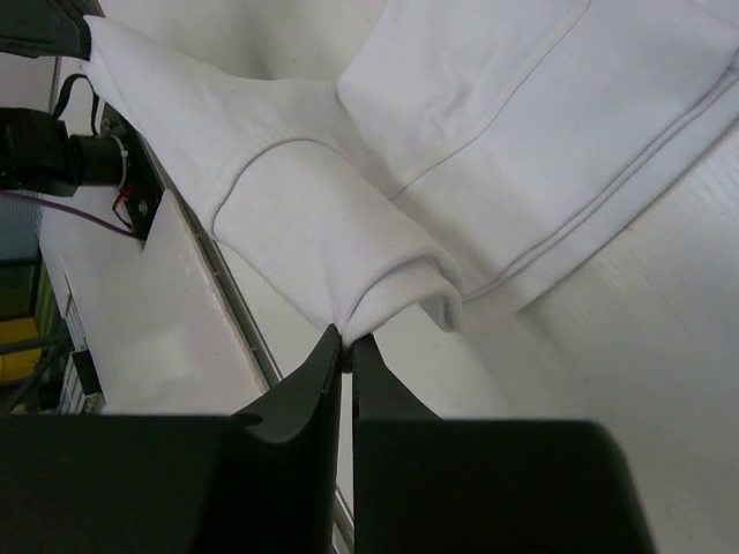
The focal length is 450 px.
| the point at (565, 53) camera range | 8.3 in |
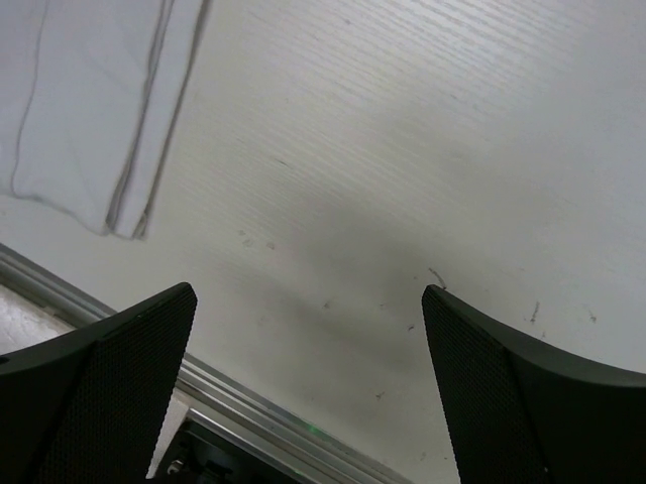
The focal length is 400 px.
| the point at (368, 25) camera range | 7.8 in |
